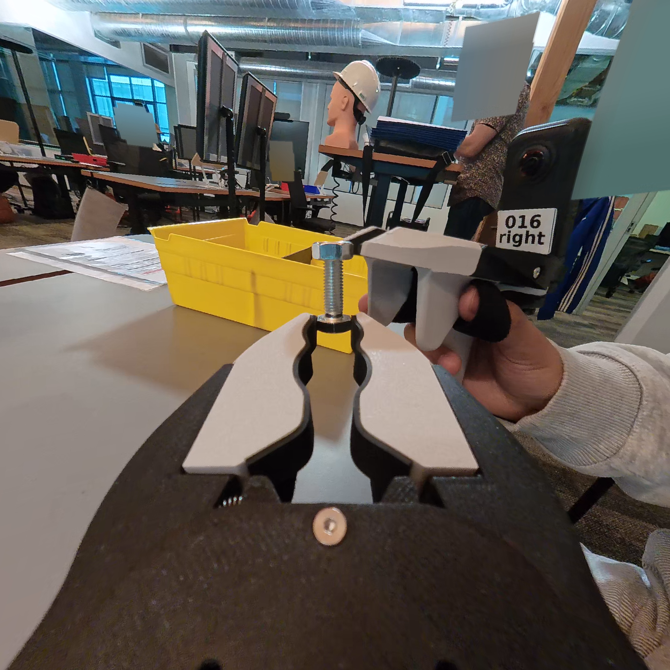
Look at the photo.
[request] I want to know how far the upright bolt at x=333, y=279 is from the camera. Tell me briefly.
[reply] Somewhere near 0.127 metres.
[request] Can you tell me whether the spot at pixel x=402, y=10 or the yellow bin at x=232, y=272 is closer to the camera? Answer in a sentence.
[reply] The yellow bin at x=232, y=272 is nearer.
[request] Depth of the spot at pixel x=425, y=437 from the viewer? Answer in a sentence.
[reply] The depth is 0.070 metres.
